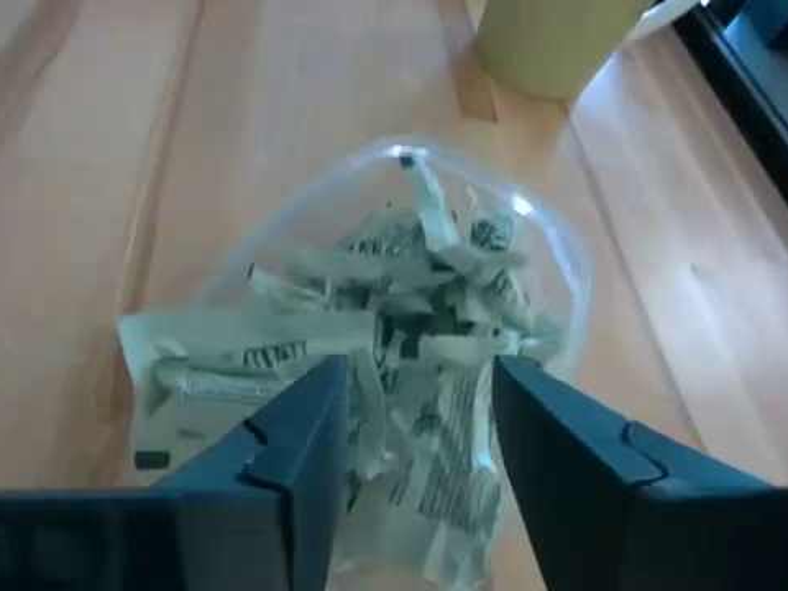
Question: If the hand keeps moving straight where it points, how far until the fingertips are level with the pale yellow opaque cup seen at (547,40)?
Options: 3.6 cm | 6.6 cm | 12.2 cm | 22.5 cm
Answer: 22.5 cm

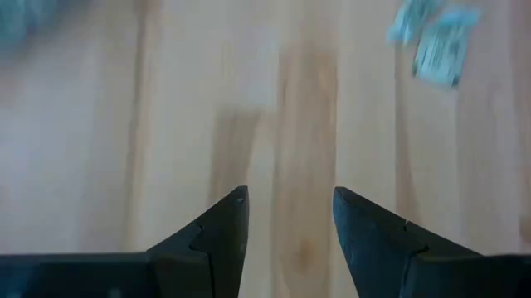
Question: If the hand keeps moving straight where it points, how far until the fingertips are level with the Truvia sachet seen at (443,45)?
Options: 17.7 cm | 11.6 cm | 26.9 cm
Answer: 11.6 cm

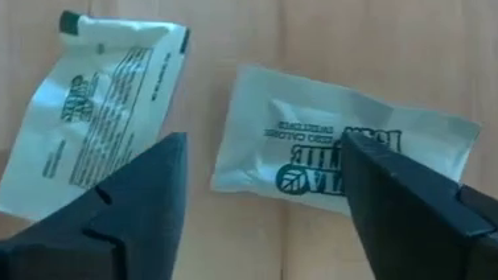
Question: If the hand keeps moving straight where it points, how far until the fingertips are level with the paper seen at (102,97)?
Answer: 0.8 cm

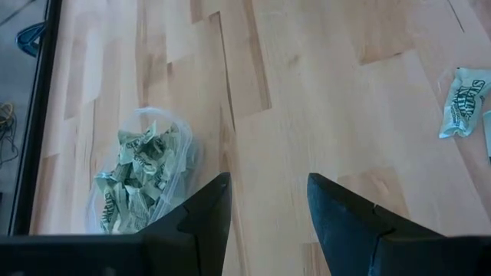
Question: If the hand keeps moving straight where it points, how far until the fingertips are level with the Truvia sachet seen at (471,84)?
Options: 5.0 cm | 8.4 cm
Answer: 8.4 cm

